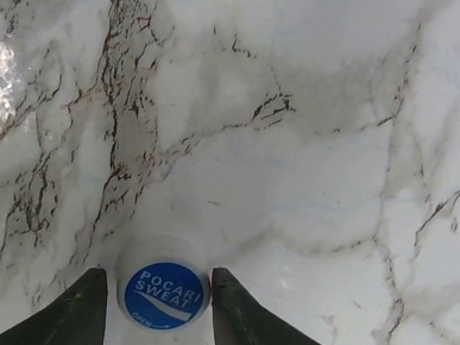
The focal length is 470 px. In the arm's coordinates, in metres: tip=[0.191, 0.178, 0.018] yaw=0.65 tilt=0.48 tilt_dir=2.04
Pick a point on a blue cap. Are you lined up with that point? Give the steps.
Blue cap: pixel (162, 295)
Going straight down, the gripper lands at: (157, 279)
Error right in the picture ~ 0.001 m
Error up in the picture ~ -0.002 m
Picture right, in the arm's axes = (cos(yaw), sin(yaw)) = (cos(0.65), sin(0.65)) = (0.796, 0.605)
Picture up, in the arm's axes = (-sin(yaw), cos(yaw)) = (-0.605, 0.796)
Move = error right * picture right + error up * picture up = 0.001 * (0.796, 0.605) + (-0.002) * (-0.605, 0.796) = (0.002, -0.001) m
New position = tip + move = (0.191, 0.178) + (0.002, -0.001) = (0.193, 0.177) m
Length of the move = sqrt(0.002**2 + (-0.001)**2) = 0.002 m
Lined up (within 0.02 m)? 0.002 < 0.02, so yes
